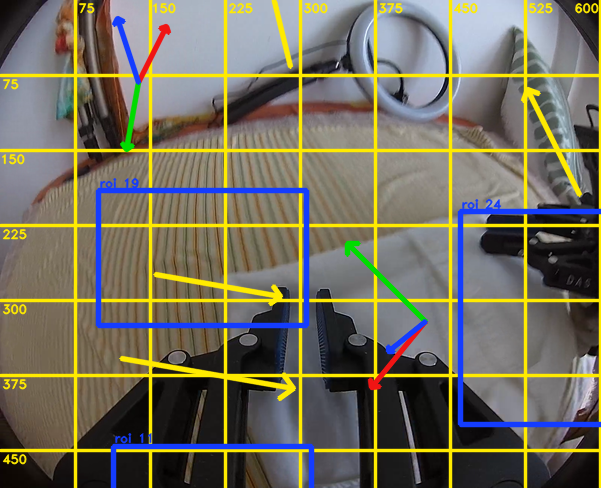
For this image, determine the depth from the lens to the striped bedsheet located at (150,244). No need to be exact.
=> Around 6 inches.
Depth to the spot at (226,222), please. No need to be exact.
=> Around 7 inches.
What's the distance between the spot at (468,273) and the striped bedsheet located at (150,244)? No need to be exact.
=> Around 10 inches.
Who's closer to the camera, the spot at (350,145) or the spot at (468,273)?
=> The spot at (468,273).
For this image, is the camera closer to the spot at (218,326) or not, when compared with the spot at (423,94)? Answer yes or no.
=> Yes.
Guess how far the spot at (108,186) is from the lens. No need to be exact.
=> Around 8 inches.
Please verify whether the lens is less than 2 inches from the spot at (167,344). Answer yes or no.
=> No.
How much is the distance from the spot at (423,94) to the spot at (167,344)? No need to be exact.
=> Around 23 inches.
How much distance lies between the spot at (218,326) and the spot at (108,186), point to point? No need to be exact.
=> Around 9 inches.
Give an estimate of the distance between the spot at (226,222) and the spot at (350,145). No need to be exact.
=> Around 7 inches.
